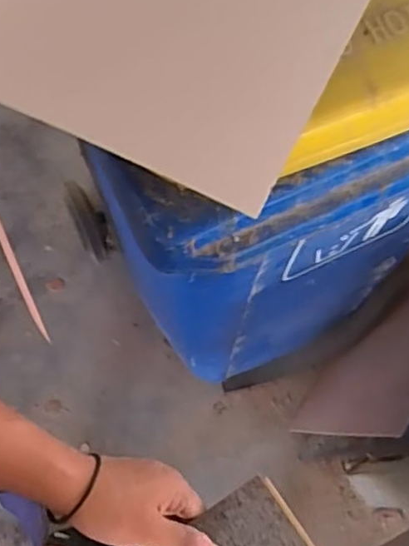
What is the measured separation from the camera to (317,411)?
1262mm

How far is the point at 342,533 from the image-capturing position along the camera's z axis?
1.280 metres

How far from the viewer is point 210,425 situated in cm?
134.6

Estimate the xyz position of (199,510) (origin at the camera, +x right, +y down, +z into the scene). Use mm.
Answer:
(-3, 182, 474)

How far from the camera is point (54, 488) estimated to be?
0.418 m

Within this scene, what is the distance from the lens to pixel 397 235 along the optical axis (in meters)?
0.940

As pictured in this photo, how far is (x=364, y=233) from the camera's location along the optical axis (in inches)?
32.56

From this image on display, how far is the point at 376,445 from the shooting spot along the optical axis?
0.999 m

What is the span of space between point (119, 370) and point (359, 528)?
0.600 m

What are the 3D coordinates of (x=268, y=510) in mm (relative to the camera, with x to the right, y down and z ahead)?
(49, 184, 480)

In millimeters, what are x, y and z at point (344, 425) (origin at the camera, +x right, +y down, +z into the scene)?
(250, 275, 1119)

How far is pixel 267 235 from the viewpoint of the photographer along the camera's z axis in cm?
42.8

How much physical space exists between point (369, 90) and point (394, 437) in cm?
68.2

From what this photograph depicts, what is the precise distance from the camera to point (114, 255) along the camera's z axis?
1.475 m
